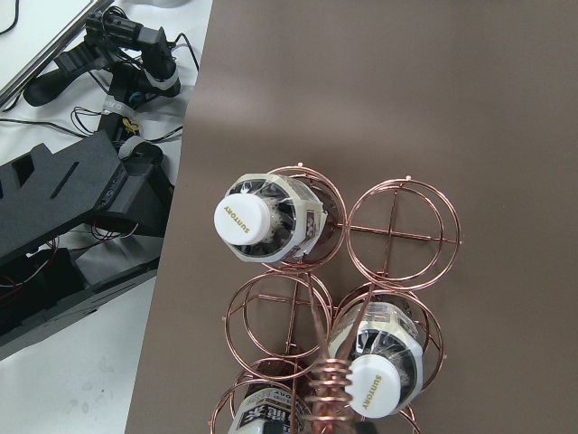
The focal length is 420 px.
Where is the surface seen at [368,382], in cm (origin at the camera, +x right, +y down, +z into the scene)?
(4.3, 9.0, 23.2)

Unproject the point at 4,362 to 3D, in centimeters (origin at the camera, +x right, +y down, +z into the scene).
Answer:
(-40.5, 20.2, 59.2)

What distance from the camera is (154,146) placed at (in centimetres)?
55.4

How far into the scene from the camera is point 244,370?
1.474 ft

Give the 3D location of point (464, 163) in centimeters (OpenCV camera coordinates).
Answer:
(17.9, -5.7, 42.9)

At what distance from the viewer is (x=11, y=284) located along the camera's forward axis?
1.629 feet

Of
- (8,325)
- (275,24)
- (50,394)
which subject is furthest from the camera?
(50,394)

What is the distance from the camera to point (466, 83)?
430mm

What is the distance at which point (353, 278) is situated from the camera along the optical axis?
1.445 feet

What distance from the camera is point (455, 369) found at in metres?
0.427

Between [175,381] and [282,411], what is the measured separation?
0.202 metres

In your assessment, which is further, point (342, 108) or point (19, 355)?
point (19, 355)

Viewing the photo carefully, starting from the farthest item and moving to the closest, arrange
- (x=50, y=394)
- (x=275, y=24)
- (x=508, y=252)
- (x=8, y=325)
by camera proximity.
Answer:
(x=50, y=394) > (x=8, y=325) > (x=275, y=24) > (x=508, y=252)

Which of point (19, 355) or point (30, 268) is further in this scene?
point (19, 355)

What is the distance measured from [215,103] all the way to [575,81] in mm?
369

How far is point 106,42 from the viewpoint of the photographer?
18.93 inches

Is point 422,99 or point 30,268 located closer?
point 422,99

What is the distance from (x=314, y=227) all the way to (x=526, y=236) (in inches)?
9.63

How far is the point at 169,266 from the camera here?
465mm

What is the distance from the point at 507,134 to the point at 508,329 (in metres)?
0.196

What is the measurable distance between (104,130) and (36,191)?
0.335 feet

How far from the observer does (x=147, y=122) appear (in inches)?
22.68

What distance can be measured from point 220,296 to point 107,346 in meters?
0.231
